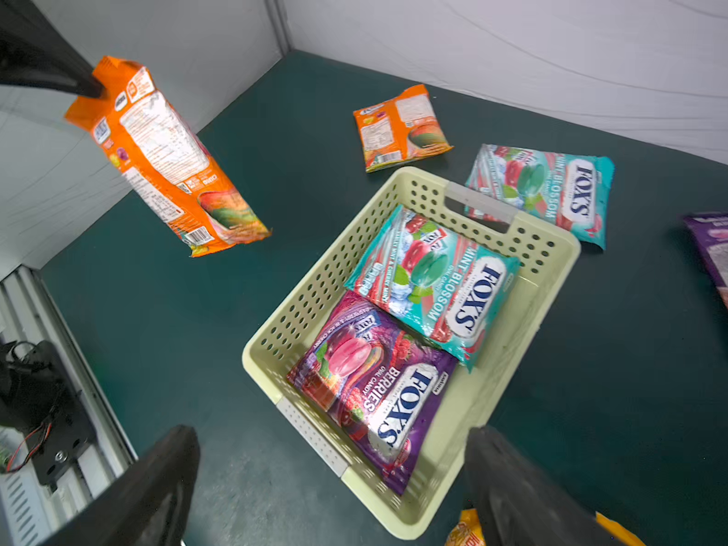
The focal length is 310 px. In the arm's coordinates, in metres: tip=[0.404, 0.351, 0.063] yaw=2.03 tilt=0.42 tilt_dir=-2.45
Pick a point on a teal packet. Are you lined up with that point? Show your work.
Teal packet: pixel (427, 274)
Going straight down, the gripper lands at: (350, 301)
Gap right in the picture ≈ 0.088 m
Gap up in the picture ≈ 0.034 m
Picture right, in the arm's axes = (cos(yaw), sin(yaw)) = (cos(2.03), sin(2.03)) = (-0.443, 0.896)
Picture up, in the arm's axes = (-sin(yaw), cos(yaw)) = (-0.896, -0.443)
Move = gap right × picture right + gap up × picture up = 0.088 × (-0.443, 0.896) + 0.034 × (-0.896, -0.443) = (-0.069, 0.064) m
Goal = tip + move = (0.404, 0.351) + (-0.069, 0.064) = (0.335, 0.415) m
Length of the move = √((-0.069)² + 0.064²) = 0.094 m
Lined up (within 0.02 m)? 0.094 ≥ 0.02, so no
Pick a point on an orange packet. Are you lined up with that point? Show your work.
Orange packet: pixel (133, 123)
Going straight down, the gripper lands at: (350, 301)
Gap right in the picture ≈ -0.182 m
Gap up in the picture ≈ 0.156 m
Picture right, in the arm's axes = (cos(yaw), sin(yaw)) = (cos(2.03), sin(2.03)) = (-0.443, 0.896)
Picture up, in the arm's axes = (-sin(yaw), cos(yaw)) = (-0.896, -0.443)
Move = gap right × picture right + gap up × picture up = -0.182 × (-0.443, 0.896) + 0.156 × (-0.896, -0.443) = (-0.059, -0.232) m
Goal = tip + move = (0.404, 0.351) + (-0.059, -0.232) = (0.345, 0.119) m
Length of the move = √((-0.059)² + (-0.232)²) = 0.239 m
Lined up (within 0.02 m)? 0.239 ≥ 0.02, so no
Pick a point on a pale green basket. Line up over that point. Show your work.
Pale green basket: pixel (544, 246)
Going straight down, the gripper lands at: (350, 301)
Gap right in the picture ≈ 0.208 m
Gap up in the picture ≈ 0.066 m
Picture right, in the arm's axes = (cos(yaw), sin(yaw)) = (cos(2.03), sin(2.03)) = (-0.443, 0.896)
Picture up, in the arm's axes = (-sin(yaw), cos(yaw)) = (-0.896, -0.443)
Move = gap right × picture right + gap up × picture up = 0.208 × (-0.443, 0.896) + 0.066 × (-0.896, -0.443) = (-0.151, 0.157) m
Goal = tip + move = (0.404, 0.351) + (-0.151, 0.157) = (0.253, 0.508) m
Length of the move = √((-0.151)² + 0.157²) = 0.218 m
Lined up to begin with (within 0.02 m)? 0.218 ≥ 0.02, so no
